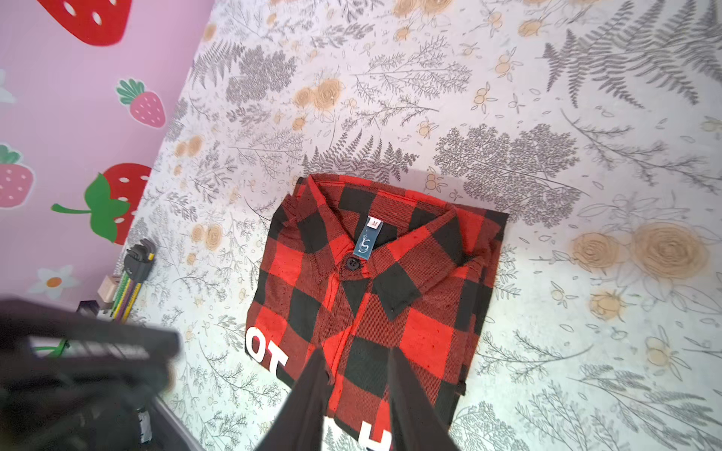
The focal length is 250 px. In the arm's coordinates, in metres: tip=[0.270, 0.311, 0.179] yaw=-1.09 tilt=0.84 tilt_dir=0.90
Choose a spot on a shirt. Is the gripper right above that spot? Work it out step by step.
Shirt: at (410, 299)
Spot straight below the gripper: (420, 326)
Gap right in the picture ≈ -0.009 m
Gap up in the picture ≈ 0.020 m
Picture right, in the arm's axes = (cos(yaw), sin(yaw)) = (cos(-1.09), sin(-1.09)) = (0.462, -0.887)
Picture up, in the arm's axes = (-sin(yaw), cos(yaw)) = (0.887, 0.462)
Move = gap right * picture right + gap up * picture up = -0.009 * (0.462, -0.887) + 0.020 * (0.887, 0.462) = (0.014, 0.017) m
Goal = tip + move = (0.270, 0.311) + (0.014, 0.017) = (0.284, 0.328) m
Length of the move = sqrt(0.014^2 + 0.017^2) = 0.022 m
Lined up (within 0.02 m)? 0.022 >= 0.02, so no
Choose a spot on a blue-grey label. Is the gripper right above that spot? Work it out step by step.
Blue-grey label: at (364, 245)
Spot straight below the gripper: (420, 326)
Gap right in the picture ≈ -0.043 m
Gap up in the picture ≈ 0.065 m
Picture right, in the arm's axes = (cos(yaw), sin(yaw)) = (cos(-1.09), sin(-1.09)) = (0.462, -0.887)
Picture up, in the arm's axes = (-sin(yaw), cos(yaw)) = (0.887, 0.462)
Move = gap right * picture right + gap up * picture up = -0.043 * (0.462, -0.887) + 0.065 * (0.887, 0.462) = (0.038, 0.068) m
Goal = tip + move = (0.270, 0.311) + (0.038, 0.068) = (0.308, 0.379) m
Length of the move = sqrt(0.038^2 + 0.068^2) = 0.078 m
Lined up (within 0.02 m)? 0.078 >= 0.02, so no
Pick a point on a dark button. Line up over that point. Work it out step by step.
Dark button: at (352, 264)
Spot straight below the gripper: (420, 326)
Gap right in the picture ≈ -0.057 m
Gap up in the picture ≈ 0.050 m
Picture right, in the arm's axes = (cos(yaw), sin(yaw)) = (cos(-1.09), sin(-1.09)) = (0.462, -0.887)
Picture up, in the arm's axes = (-sin(yaw), cos(yaw)) = (0.887, 0.462)
Move = gap right * picture right + gap up * picture up = -0.057 * (0.462, -0.887) + 0.050 * (0.887, 0.462) = (0.018, 0.074) m
Goal = tip + move = (0.270, 0.311) + (0.018, 0.074) = (0.288, 0.385) m
Length of the move = sqrt(0.018^2 + 0.074^2) = 0.076 m
Lined up before moving (within 0.02 m)? 0.076 >= 0.02, so no
